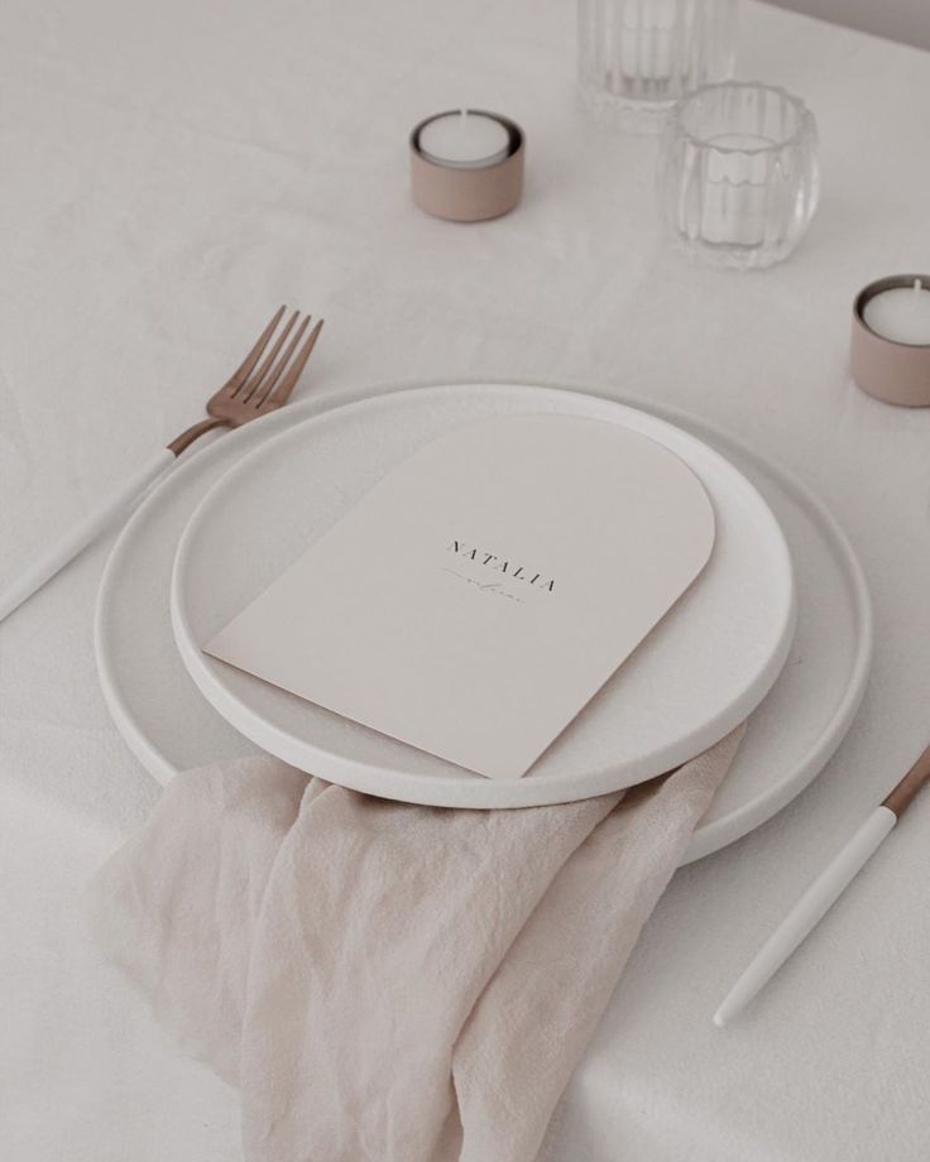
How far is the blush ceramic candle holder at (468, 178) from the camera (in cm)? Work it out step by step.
Endpoints: (410, 166), (525, 166)
Physical size: about 7.9 cm
Size in pixels = 525 - 410 = 115 px
Focal length: about 1560 px
Distance from the camera = focal length * physical size / size in pixels = 1560 * 7.9 / 115 = 107.2 cm
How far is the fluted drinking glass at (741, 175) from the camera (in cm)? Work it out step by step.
Endpoints: (741, 81), (741, 270)
Physical size: about 12.3 cm
Size in pixels = 270 - 81 = 189 px
Distance from the camera = focal length * physical size / size in pixels = 1560 * 12.3 / 189 = 101.5 cm
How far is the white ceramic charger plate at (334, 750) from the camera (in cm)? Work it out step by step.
Endpoints: (104, 566), (869, 683)
Physical size: about 35.9 cm
Size in pixels = sqrt((869 - 104)^2 + (683 - 566)^2) = 774 px
Distance from the camera = focal length * physical size / size in pixels = 1560 * 35.9 / 774 = 72.4 cm
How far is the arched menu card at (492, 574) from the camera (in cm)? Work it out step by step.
Endpoints: (347, 721), (639, 433)
Physical size: about 19.3 cm
Size in pixels = sqrt((639 - 347)^2 + (721 - 433)^2) = 410 px
Distance from the camera = focal length * physical size / size in pixels = 1560 * 19.3 / 410 = 73.4 cm
